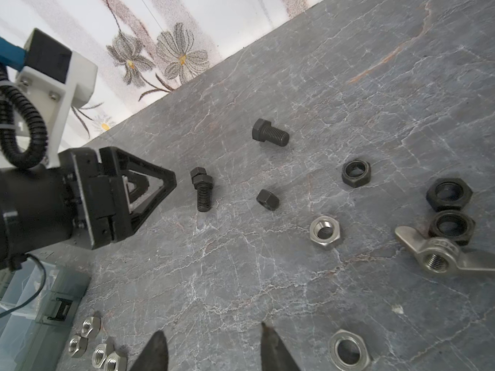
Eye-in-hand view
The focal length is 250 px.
### Current distance from fingertips to the silver wing nut located at (444,254) (m)?
~0.153 meters

### Current distance from fingertips to the containers located at (5,354) (m)?
~0.403 meters

### Current distance from fingertips to the flat silver nut located at (348,351) (m)?
~0.130 meters

